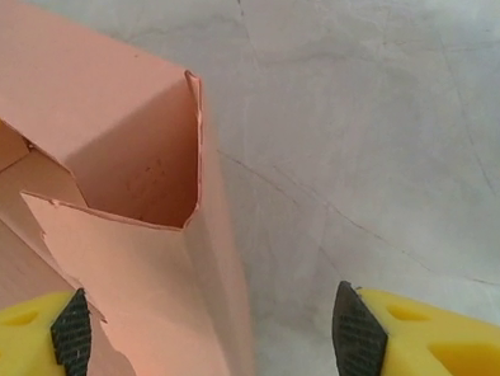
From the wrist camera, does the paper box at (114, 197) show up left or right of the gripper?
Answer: left
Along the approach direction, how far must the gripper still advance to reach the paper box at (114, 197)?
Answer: around 29mm
